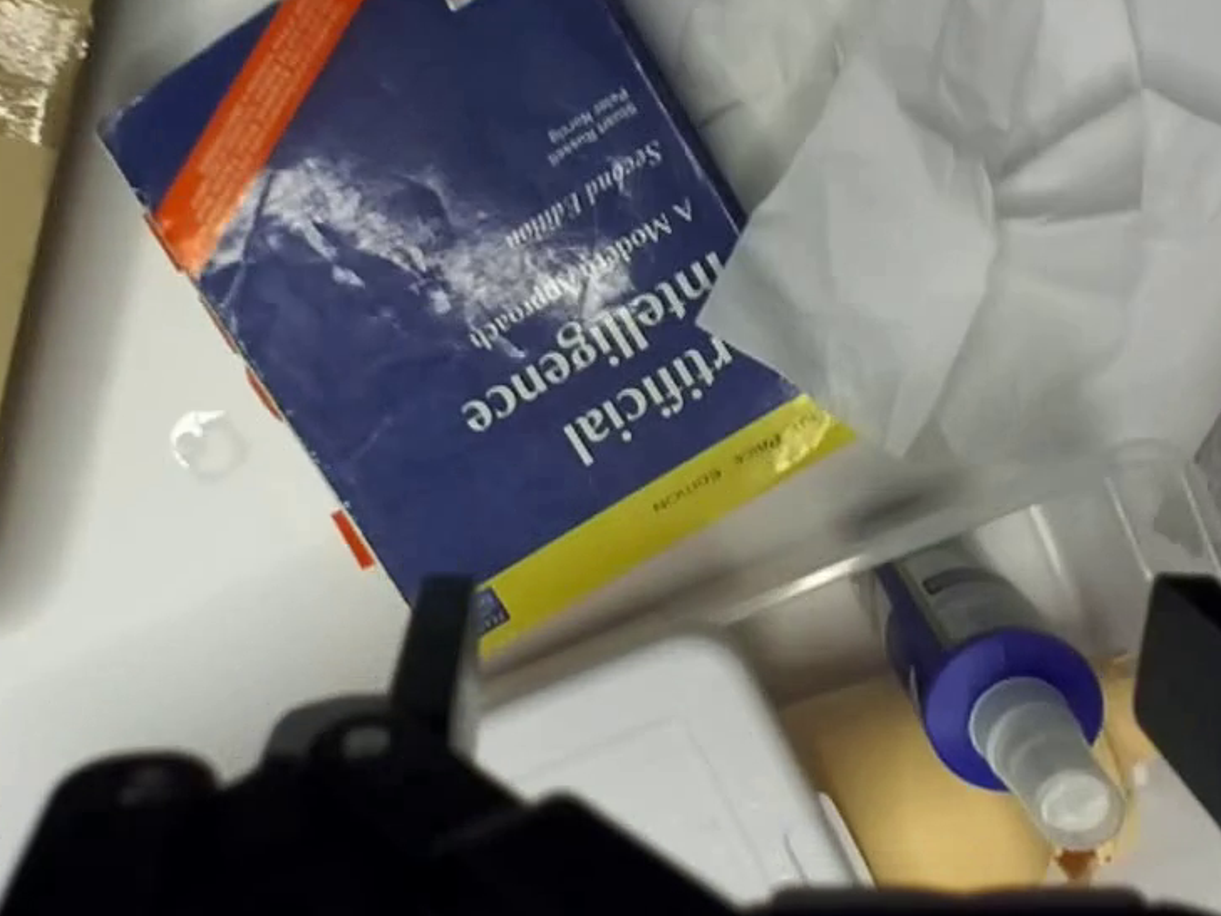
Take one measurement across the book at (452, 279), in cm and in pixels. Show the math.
Actual size ≈ 18.0 cm
Endpoints: (266, 391), (694, 134)
Size in pixels = sqrt((694 - 266)^2 + (391 - 134)^2) = 499 px
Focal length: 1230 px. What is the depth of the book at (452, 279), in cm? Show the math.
Depth = focal length * actual size / size in pixels = 1230 * 18.0 / 499 = 44.4 cm
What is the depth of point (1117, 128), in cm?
44.5
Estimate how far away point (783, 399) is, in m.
0.44
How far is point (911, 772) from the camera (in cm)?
44.1
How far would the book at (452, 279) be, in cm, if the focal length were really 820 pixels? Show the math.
Depth = focal length * actual size / size in pixels = 820 * 18.0 / 499 = 29.6 cm
